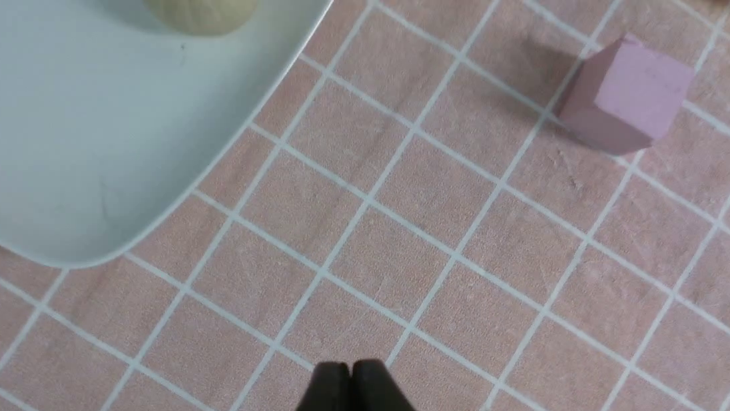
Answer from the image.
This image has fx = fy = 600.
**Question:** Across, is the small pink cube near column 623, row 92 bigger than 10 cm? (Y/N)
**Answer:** N

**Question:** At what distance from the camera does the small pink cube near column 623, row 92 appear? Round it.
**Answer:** That's 25 cm.

